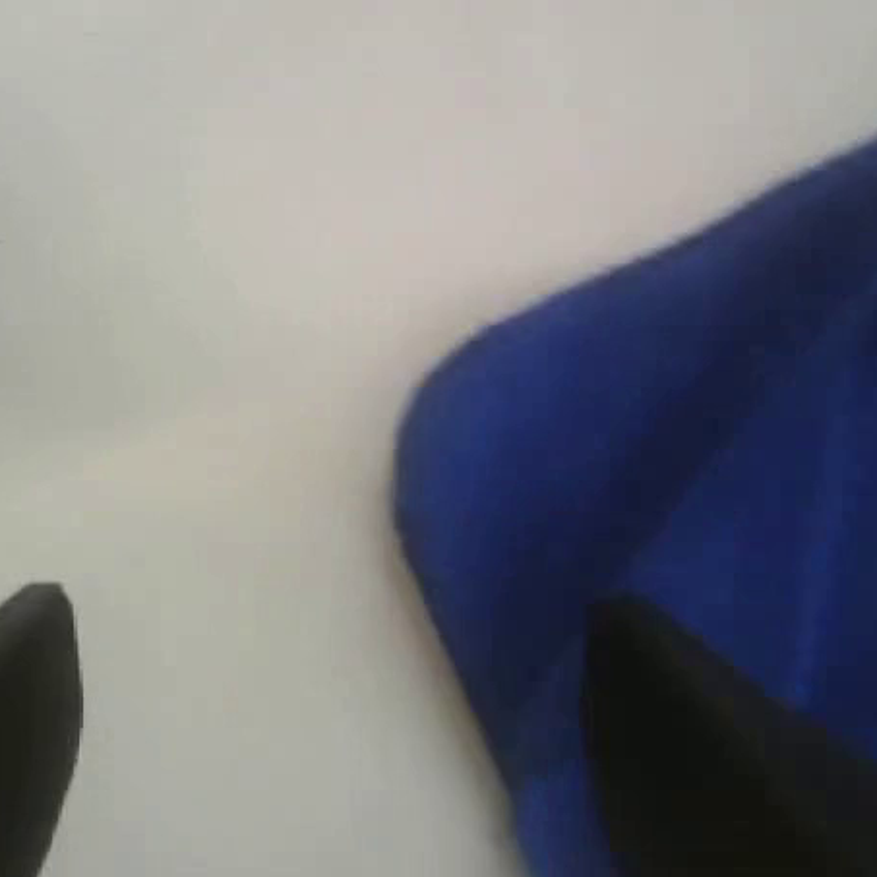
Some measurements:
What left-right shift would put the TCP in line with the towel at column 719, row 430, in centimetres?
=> 8 cm to the right
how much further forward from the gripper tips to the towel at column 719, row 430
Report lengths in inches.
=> 3 in
